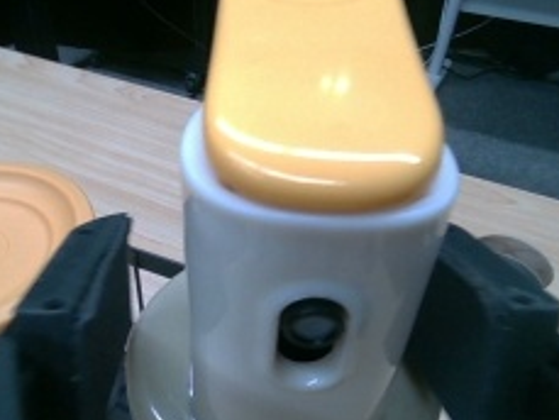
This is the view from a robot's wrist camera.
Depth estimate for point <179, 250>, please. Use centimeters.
33.4

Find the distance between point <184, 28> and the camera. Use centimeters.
189.4

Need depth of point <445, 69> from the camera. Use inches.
78.8

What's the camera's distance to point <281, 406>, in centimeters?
6.5

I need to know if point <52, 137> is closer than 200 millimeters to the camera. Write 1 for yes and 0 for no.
0

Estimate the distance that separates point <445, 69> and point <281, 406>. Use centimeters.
209.2

